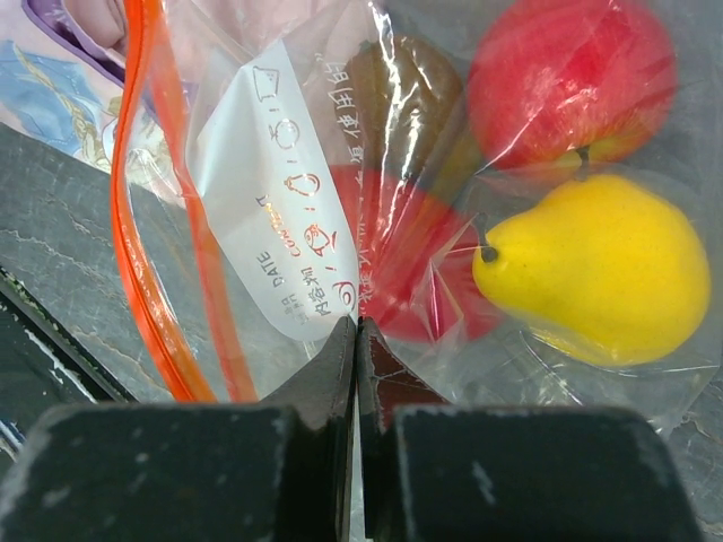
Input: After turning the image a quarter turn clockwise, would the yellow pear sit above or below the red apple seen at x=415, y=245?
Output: below
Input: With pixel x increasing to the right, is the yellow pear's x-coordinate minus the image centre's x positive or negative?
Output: positive
